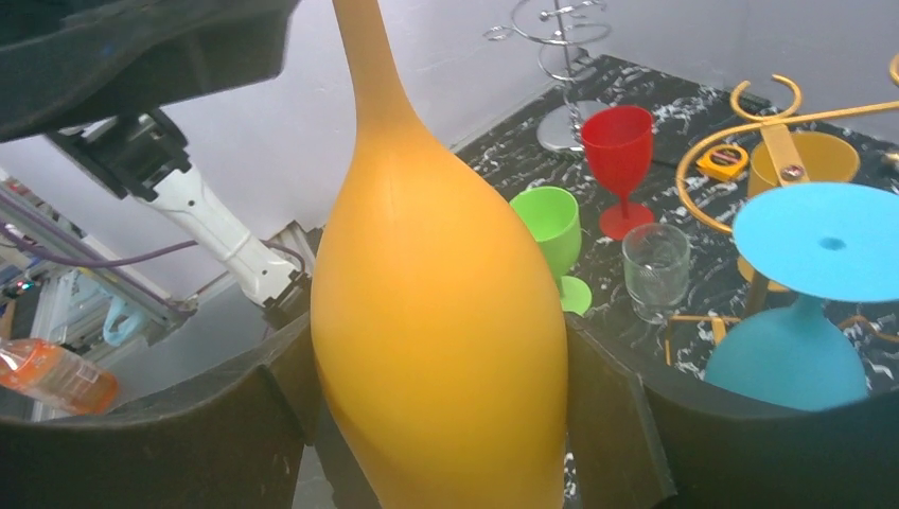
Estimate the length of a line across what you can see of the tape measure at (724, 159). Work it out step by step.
Physical size ≈ 6.4 cm
Endpoints: (708, 176), (738, 146)
Size in pixels = √((738 − 708)² + (176 − 146)²) = 42 px
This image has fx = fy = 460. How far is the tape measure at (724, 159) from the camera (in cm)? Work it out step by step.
Depth = focal length × physical size / size in pixels = 460 × 6.4 / 42 = 70.1 cm
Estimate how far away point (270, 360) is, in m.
0.100
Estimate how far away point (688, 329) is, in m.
0.538
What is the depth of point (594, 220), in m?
0.693
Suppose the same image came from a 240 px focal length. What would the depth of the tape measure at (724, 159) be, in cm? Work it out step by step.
Depth = focal length × physical size / size in pixels = 240 × 6.4 / 42 = 36.6 cm
